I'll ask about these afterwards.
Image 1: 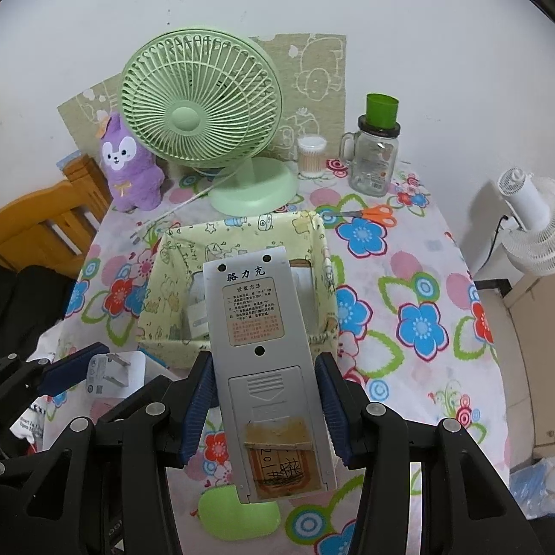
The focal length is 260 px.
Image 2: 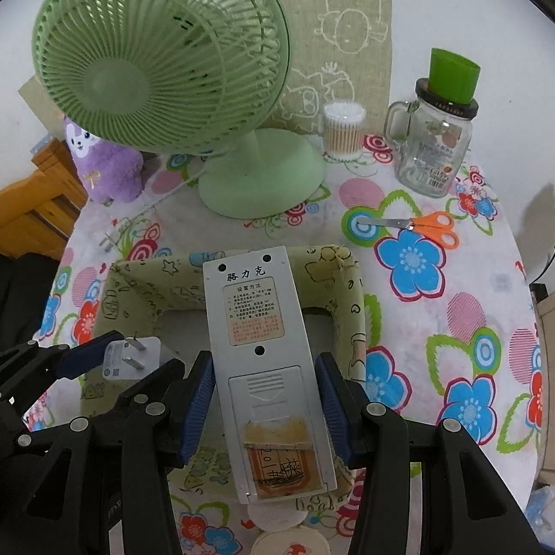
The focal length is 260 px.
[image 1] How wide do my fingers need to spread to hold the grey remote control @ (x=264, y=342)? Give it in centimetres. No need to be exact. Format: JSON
{"estimate_cm": 4}
